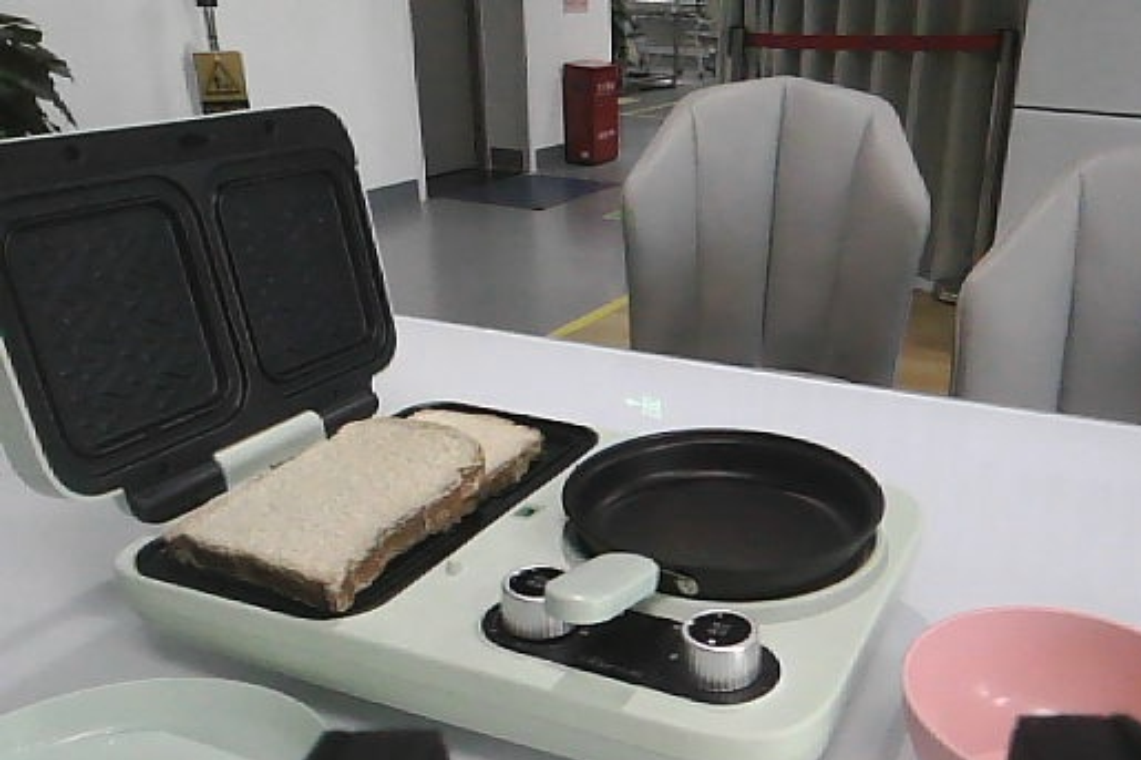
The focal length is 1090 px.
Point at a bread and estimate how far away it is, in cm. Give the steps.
Position in the image: (313, 530)
Endpoints: (238, 577), (477, 446)
Span in the image = sqrt((477 - 238)**2 + (577 - 446)**2) = 273 px
Physical span ~ 13.1 cm
Depth = focal length * physical span / span in the image = 1090 * 13.1 / 273 = 52.3 cm
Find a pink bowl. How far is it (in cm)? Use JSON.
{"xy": [987, 670], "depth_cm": 49.0}
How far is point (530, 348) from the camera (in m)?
1.003
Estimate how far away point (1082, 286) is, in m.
1.274
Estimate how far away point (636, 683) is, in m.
0.437
